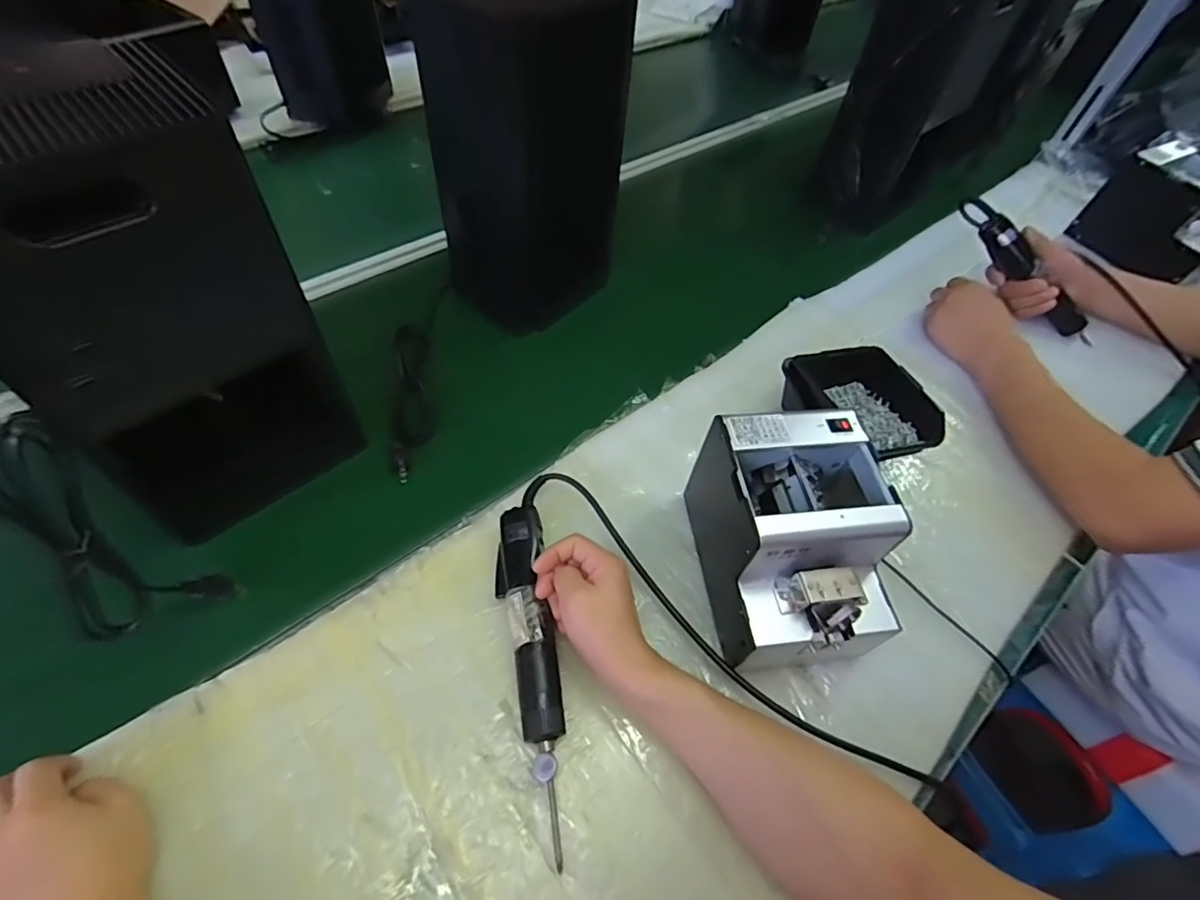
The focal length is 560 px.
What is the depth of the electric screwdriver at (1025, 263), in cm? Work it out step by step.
Opposite edges: (978, 198), (1089, 346)
Physical size parallel to the image plane ≈ 26.1 cm
Apparent size = sqrt((1089 - 978)^2 + (346 - 198)^2) = 185 px
Distance = focal length * physical size / apparent size = 560 * 26.1 / 185 = 79.0 cm
